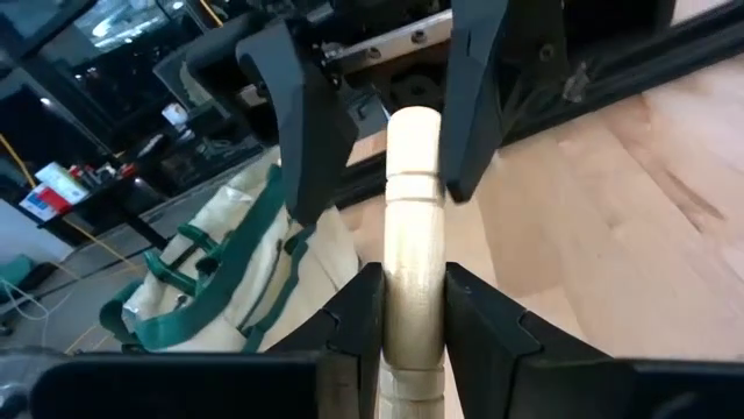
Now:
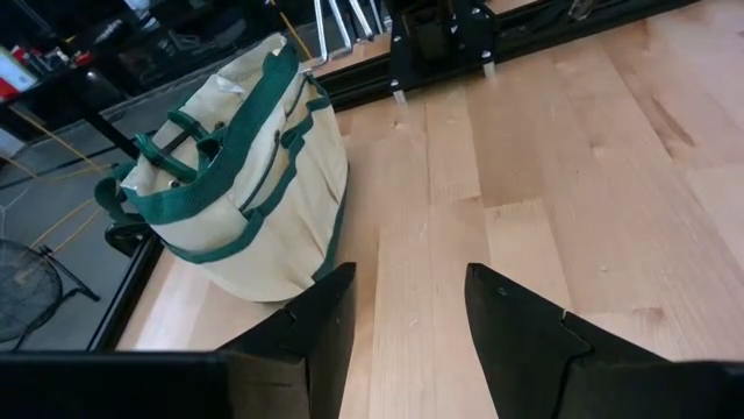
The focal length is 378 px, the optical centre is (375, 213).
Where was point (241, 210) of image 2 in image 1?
[239, 328]
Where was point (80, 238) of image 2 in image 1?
[114, 338]
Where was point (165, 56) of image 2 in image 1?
[203, 159]
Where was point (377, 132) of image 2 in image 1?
hidden
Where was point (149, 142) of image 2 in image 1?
[156, 260]
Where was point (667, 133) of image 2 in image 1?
[691, 207]
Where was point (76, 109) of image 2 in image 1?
[120, 214]
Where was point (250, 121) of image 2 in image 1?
[251, 233]
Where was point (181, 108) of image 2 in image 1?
[191, 222]
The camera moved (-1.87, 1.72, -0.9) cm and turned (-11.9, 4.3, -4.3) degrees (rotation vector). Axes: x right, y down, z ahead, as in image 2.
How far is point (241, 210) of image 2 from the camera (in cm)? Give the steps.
In image 1: (239, 328)
Lens distortion: small
Corrected for the turn = (239, 328) rotated by (11.9, -4.3, 4.3) degrees = (206, 237)
Shift in x = 206 - 241 = -35 px
Pixels from centre = 206 - 375 = -169 px
Depth = (focal length * move right - pixels from centre * move ahead) / shift = (378 * (-1.87) - (-169) * (-0.9)) / (-35) = (-706.86 - 152.1) / (-35) = -858.96 / (-35) = 24.5 cm
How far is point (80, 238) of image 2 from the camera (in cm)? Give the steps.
In image 1: (114, 338)
Lens distortion: small
Corrected for the turn = (114, 338) rotated by (11.9, -4.3, 4.3) degrees = (76, 239)
Shift in x = 76 - 80 = -4 px, too small to triangulate
Depth by eye: about 242.1 cm
